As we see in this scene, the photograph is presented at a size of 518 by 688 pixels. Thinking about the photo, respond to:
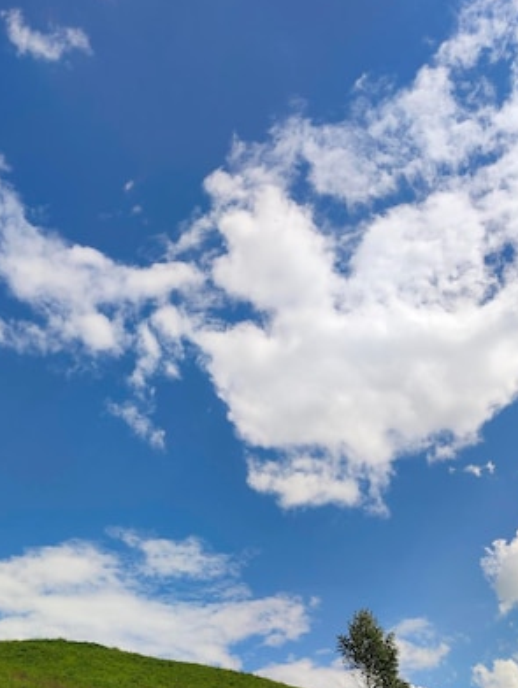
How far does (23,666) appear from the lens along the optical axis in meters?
56.9

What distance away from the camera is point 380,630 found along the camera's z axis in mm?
58507

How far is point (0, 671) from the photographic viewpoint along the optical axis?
2077 inches

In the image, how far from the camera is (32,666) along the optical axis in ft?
189

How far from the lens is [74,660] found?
62.0 meters
